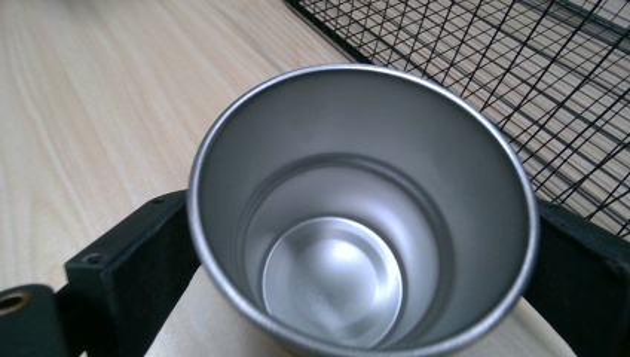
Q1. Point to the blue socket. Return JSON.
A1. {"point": null}

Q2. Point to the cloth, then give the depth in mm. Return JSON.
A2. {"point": null, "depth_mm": null}

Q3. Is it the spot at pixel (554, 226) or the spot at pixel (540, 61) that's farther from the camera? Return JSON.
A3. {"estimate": "spot at pixel (540, 61)"}

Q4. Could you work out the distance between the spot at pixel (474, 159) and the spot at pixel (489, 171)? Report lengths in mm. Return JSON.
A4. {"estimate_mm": 5}

